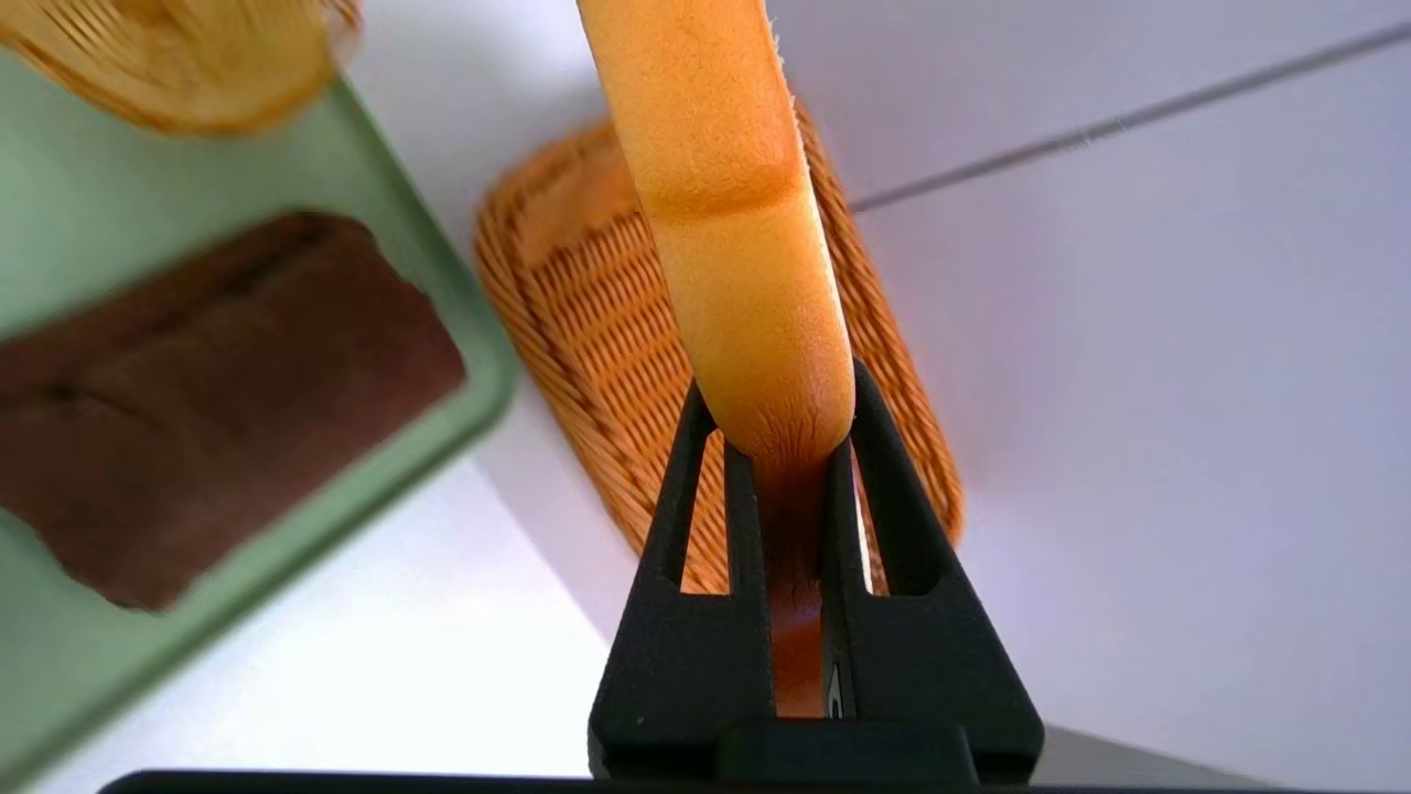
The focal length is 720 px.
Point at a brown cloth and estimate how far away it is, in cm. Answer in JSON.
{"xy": [203, 395], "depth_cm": 20.2}
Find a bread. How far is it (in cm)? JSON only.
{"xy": [736, 293], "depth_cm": 8.9}
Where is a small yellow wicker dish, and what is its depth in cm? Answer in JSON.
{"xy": [203, 67], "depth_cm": 24.1}
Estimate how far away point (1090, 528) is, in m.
0.412
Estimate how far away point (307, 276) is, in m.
0.230
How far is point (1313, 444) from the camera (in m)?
0.321
